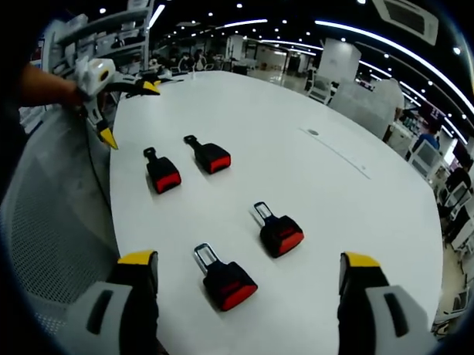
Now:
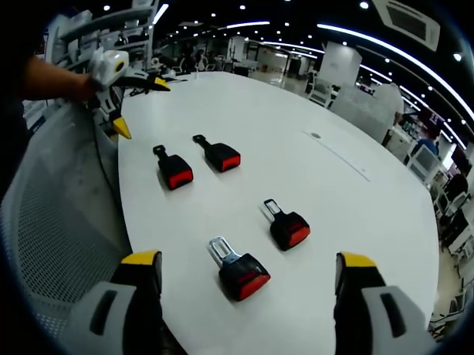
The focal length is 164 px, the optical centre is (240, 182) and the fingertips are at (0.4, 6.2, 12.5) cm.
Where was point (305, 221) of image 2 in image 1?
[298, 226]
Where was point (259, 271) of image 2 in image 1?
[244, 281]
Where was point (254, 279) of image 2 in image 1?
[239, 290]
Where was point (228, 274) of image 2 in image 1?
[212, 283]
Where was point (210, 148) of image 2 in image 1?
[200, 149]
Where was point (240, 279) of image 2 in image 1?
[225, 289]
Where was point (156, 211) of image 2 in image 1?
[143, 216]
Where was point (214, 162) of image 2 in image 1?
[203, 163]
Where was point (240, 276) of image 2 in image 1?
[224, 286]
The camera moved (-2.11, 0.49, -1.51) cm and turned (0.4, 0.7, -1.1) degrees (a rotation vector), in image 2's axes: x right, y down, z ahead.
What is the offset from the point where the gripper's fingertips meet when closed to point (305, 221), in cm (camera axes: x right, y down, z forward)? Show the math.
Same point in image 1: (298, 226)
Lens distortion: too large to triangulate
Depth by eye ~ 23.0 cm
Right of the camera ~ 9.9 cm
Down from the camera ~ 5.9 cm
From the fingertips = (right, down, depth) - fingertips = (9.9, 5.9, 23.0) - (0.4, 6.2, 12.5) = (9.5, -0.3, 10.5) cm
Would the fingertips close on that exact spot? no
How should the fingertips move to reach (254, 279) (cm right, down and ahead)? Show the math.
Same point in image 1: (239, 290)
Lens distortion: too large to triangulate
Depth by eye ~ 16.3 cm
Right of the camera ~ 1.6 cm
Down from the camera ~ 11.1 cm
From the fingertips = (right, down, depth) - fingertips = (1.6, 11.1, 16.3) - (0.4, 6.2, 12.5) = (1.2, 4.9, 3.8) cm
Would the fingertips close on that exact spot? no
